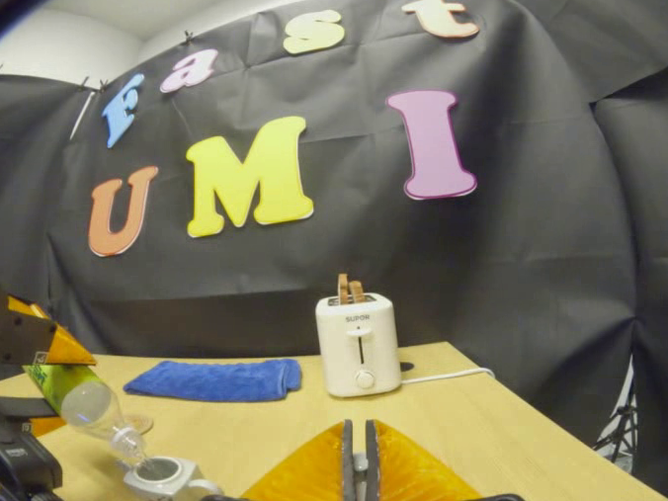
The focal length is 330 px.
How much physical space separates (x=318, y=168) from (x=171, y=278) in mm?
495

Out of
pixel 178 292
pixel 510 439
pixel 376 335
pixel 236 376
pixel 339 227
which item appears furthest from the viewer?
pixel 178 292

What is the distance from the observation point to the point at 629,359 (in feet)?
1.41

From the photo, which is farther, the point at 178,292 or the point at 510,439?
the point at 178,292

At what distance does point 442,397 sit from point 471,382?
0.07 metres

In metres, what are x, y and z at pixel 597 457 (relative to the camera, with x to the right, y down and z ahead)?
(0.248, 0.216, 0.156)

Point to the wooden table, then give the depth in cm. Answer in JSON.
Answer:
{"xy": [498, 443], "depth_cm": 24.6}

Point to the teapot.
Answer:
(168, 479)

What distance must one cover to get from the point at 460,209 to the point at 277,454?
23.92 inches

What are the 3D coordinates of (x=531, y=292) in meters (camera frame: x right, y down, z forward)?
(0.417, 0.094, 0.575)

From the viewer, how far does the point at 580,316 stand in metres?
0.50

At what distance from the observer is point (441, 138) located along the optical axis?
0.64 m

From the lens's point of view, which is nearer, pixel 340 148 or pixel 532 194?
pixel 532 194

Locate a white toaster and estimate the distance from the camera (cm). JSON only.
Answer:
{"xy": [357, 345], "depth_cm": 45.5}

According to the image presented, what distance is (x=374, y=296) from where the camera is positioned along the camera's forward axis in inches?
23.08

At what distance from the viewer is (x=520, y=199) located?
0.59 metres

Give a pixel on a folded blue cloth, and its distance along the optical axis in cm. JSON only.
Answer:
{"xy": [216, 380], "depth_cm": 52.8}

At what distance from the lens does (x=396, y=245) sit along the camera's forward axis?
67.1cm

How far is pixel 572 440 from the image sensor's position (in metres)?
0.20

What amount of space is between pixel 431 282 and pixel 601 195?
18.17 inches

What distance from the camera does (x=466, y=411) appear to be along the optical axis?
341 mm
